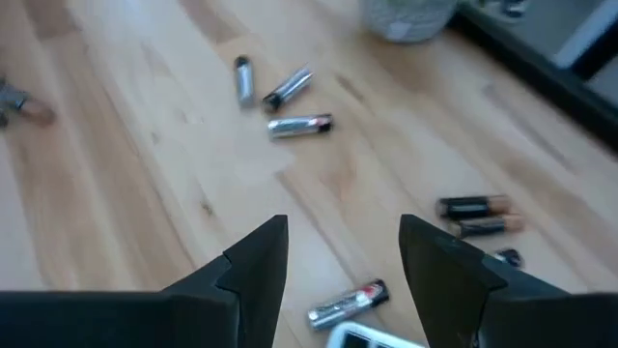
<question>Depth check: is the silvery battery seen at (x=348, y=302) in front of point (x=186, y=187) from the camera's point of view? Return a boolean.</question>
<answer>true</answer>
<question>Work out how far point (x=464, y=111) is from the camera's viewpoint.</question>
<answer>~26.8 cm</answer>
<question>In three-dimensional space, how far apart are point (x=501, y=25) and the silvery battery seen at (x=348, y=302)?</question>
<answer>~30.4 cm</answer>
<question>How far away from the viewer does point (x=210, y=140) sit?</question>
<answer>~23.9 cm</answer>
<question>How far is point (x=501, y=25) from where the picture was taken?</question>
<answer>~30.7 cm</answer>
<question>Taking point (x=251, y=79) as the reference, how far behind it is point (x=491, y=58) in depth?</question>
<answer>~4.5 cm</answer>
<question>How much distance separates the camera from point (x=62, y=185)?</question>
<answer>~21.4 cm</answer>
